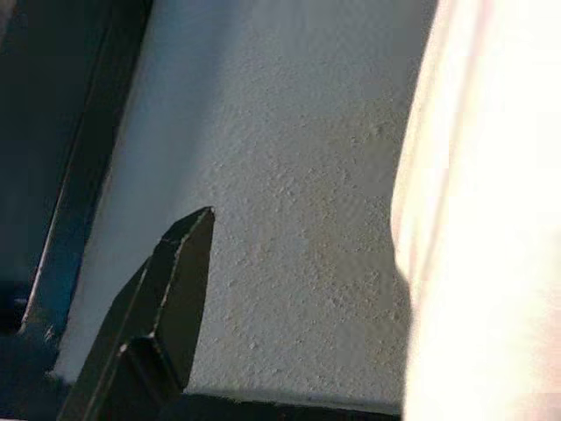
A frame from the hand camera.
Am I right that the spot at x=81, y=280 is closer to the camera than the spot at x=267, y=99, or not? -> Yes
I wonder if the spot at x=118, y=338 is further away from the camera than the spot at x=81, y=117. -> No
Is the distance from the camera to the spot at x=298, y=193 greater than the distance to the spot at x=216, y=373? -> Yes
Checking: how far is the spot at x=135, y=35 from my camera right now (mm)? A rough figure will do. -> 272 mm
